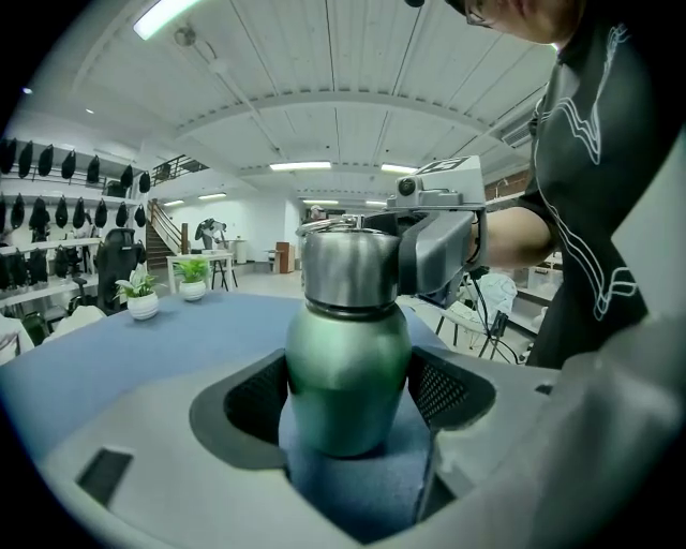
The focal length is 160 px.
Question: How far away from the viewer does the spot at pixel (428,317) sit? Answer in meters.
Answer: approx. 2.214 meters

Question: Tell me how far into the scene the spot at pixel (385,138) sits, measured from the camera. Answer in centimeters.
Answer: approx. 233.7 centimeters

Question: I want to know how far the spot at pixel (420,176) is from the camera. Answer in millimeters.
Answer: approx. 145 millimeters

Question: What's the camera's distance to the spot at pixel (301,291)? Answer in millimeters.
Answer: approx. 3363 millimeters

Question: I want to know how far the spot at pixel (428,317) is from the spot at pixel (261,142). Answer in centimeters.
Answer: approx. 426.4 centimeters

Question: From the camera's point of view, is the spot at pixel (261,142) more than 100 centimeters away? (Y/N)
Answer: Y

